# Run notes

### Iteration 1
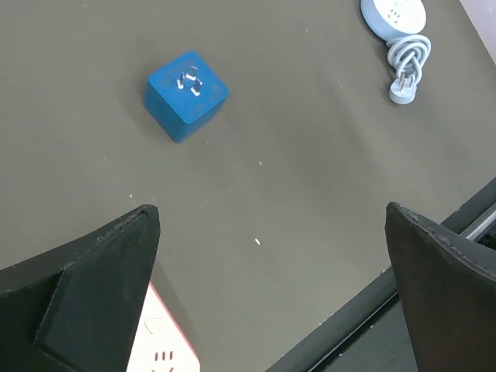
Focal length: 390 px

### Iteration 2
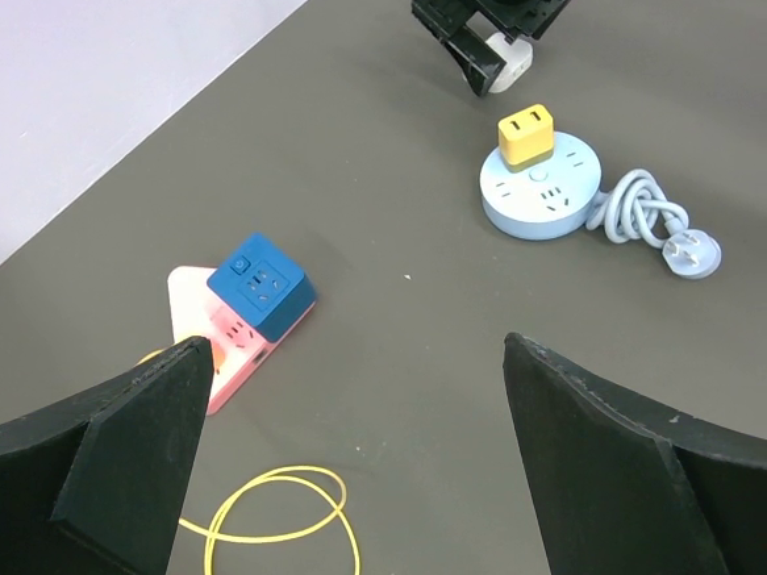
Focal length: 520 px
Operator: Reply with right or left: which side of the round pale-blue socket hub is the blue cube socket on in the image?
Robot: left
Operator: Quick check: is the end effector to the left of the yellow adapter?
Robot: yes
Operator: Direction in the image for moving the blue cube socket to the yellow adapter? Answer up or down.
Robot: up
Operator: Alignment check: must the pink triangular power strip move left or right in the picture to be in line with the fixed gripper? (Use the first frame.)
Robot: right
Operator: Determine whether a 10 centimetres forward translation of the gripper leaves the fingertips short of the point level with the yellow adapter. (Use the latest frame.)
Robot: yes
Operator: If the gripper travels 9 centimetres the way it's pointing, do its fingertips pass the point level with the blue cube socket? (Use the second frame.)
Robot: no
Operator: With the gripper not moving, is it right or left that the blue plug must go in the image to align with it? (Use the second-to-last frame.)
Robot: right
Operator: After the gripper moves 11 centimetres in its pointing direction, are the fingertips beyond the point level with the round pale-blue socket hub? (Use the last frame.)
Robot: no
